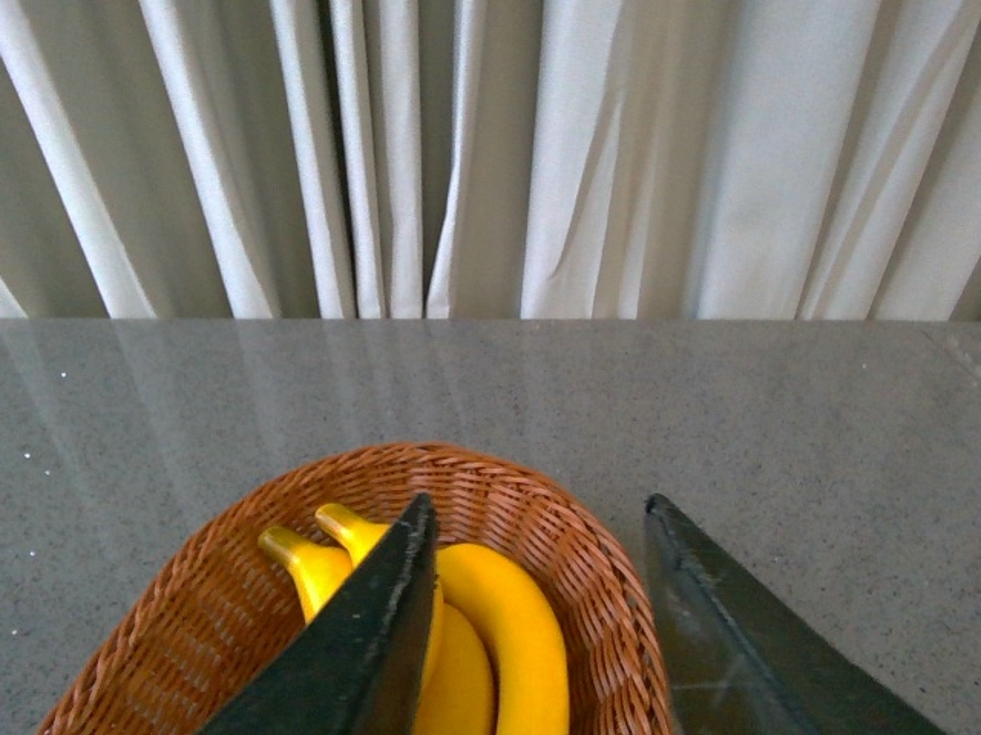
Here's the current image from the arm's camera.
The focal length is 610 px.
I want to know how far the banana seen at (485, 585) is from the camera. around 0.309 m
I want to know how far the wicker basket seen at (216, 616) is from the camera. around 0.309 m
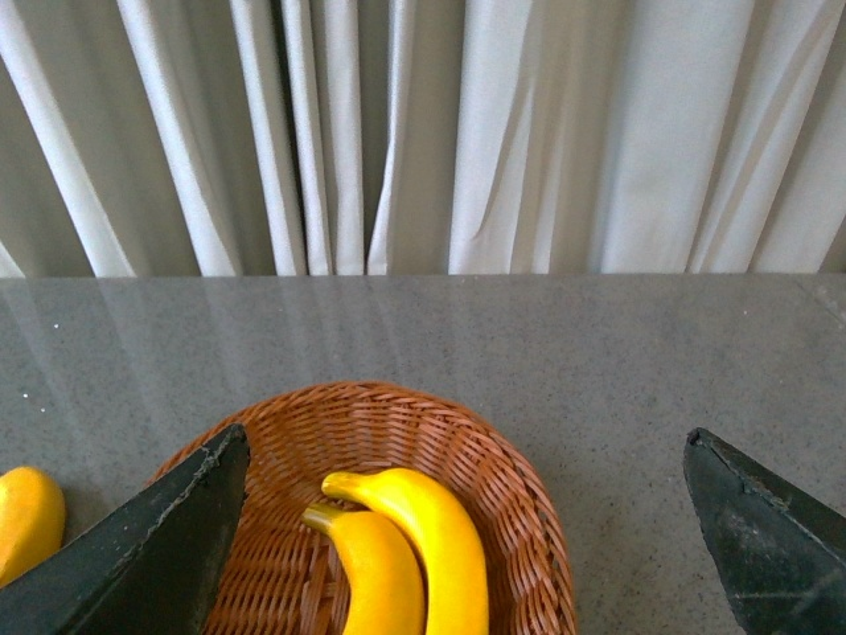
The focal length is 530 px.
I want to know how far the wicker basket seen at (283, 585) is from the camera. around 0.310 m
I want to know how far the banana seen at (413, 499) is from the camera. around 0.313 m
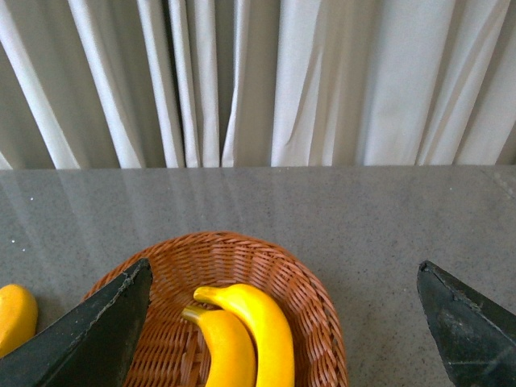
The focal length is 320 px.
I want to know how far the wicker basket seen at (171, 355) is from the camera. around 0.311 m
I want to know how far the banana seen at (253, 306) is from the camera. around 0.310 m
